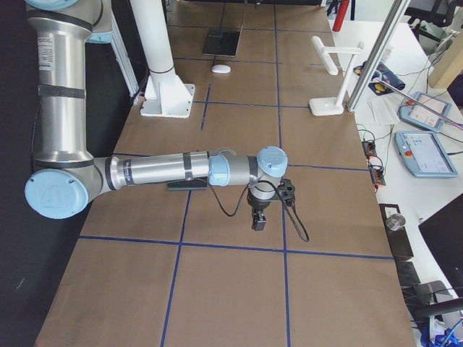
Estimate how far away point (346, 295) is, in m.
0.918
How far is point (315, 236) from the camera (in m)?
1.040
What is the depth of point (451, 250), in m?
0.875
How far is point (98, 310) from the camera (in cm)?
89.3
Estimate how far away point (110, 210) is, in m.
1.106
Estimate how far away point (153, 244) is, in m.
1.023
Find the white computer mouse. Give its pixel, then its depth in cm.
(221, 69), 163.1 cm
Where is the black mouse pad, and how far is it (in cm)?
(186, 184), 115.1 cm
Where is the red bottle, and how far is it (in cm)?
(342, 10), 199.7 cm
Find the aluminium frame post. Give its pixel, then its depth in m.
(397, 11), 1.017 m
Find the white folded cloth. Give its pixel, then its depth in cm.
(381, 110), 158.3 cm
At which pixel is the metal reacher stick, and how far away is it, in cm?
(435, 110), 153.9 cm
